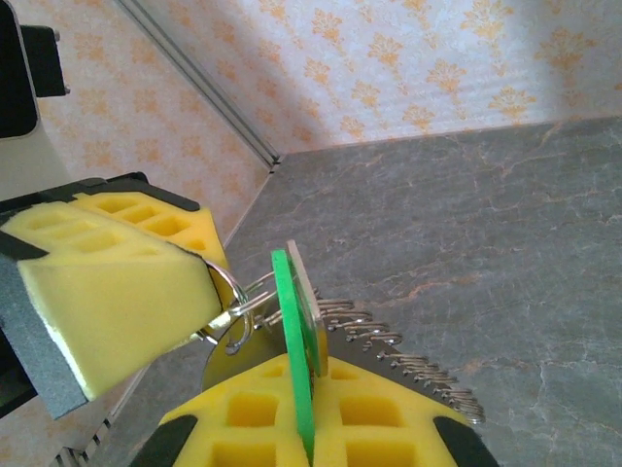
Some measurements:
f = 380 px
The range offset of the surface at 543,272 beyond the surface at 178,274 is 299 mm.
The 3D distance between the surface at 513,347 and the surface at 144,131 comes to 721 mm.
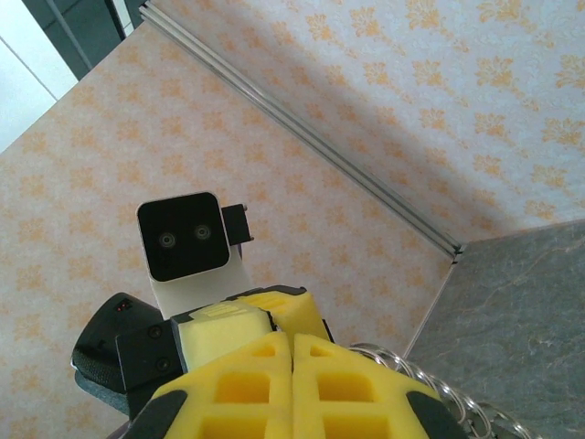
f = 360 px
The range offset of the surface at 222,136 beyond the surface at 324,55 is 200 mm.
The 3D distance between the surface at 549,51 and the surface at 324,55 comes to 347 mm.
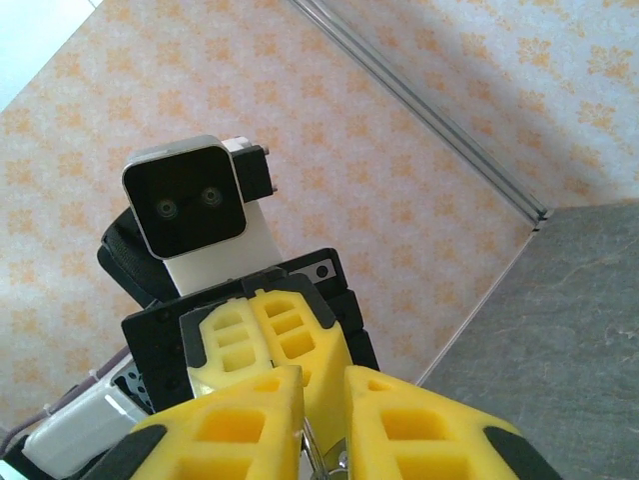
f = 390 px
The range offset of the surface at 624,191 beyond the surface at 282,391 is 536 mm.
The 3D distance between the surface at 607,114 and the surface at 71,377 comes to 998 mm.
